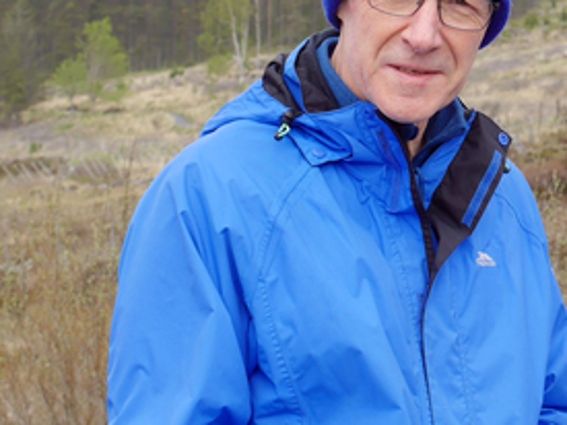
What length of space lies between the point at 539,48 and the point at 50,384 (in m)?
56.8

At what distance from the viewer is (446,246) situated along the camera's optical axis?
1.56 meters

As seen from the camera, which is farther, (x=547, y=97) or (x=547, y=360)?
(x=547, y=97)

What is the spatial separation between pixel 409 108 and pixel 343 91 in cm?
12

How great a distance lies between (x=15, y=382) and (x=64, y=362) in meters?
0.33

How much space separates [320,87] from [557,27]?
2695 inches

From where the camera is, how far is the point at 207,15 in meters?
68.4

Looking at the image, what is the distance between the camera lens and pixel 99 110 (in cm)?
6396

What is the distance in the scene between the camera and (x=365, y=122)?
5.14 feet

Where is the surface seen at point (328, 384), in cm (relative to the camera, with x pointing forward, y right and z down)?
(144, 7, 26)

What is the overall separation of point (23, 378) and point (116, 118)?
55.3m

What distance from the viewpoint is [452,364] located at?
153cm

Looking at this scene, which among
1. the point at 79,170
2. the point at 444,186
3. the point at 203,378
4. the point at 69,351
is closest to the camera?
the point at 203,378

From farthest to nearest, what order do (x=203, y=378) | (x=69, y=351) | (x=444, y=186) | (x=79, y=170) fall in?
(x=79, y=170), (x=69, y=351), (x=444, y=186), (x=203, y=378)

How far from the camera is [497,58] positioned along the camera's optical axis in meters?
56.3

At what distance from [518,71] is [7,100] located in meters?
37.5

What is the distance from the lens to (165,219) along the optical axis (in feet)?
4.83

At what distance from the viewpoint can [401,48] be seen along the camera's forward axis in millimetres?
1612

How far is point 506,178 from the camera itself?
186 centimetres

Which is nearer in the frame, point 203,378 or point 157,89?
point 203,378

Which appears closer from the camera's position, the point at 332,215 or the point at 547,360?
the point at 332,215

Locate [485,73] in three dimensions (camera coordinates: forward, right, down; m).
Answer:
(50.40, 10.66, -7.42)

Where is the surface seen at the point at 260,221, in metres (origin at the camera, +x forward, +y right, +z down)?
(1.47, -0.03, 0.01)
